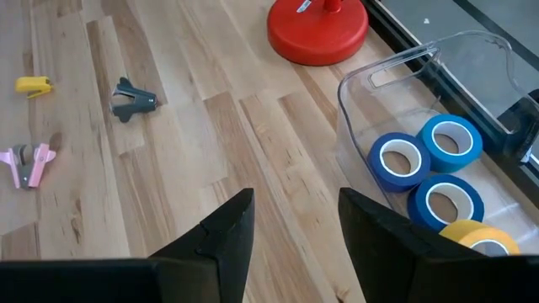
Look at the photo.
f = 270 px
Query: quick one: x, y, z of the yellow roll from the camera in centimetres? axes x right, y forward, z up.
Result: [16.3, 22.4, -6.7]
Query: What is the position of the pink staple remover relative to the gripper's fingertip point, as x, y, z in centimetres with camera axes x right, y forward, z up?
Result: [-30.7, 21.4, -0.3]
